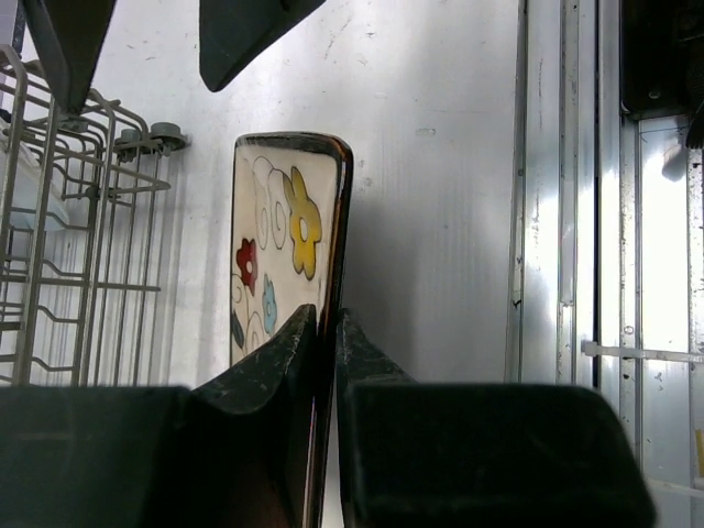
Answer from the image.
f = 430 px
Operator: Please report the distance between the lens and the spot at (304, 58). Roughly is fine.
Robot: ~35 cm
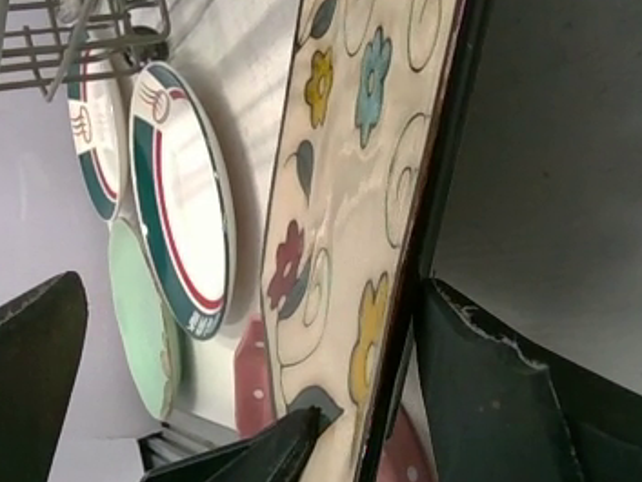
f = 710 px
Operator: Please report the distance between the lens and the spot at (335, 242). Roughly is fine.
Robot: ~21 cm
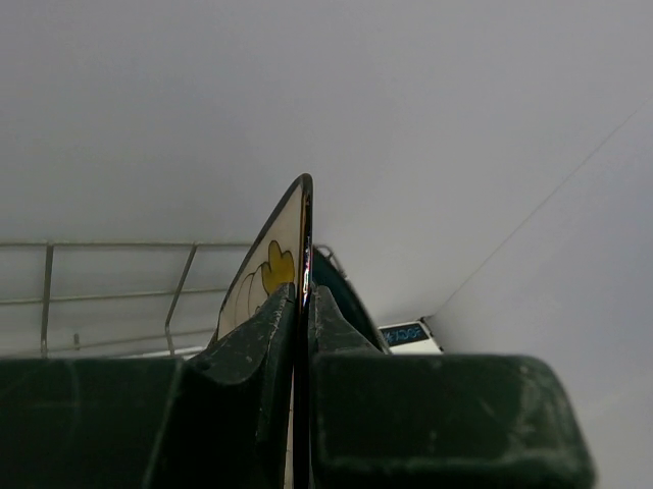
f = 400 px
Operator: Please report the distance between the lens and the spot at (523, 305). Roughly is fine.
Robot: ~60 cm
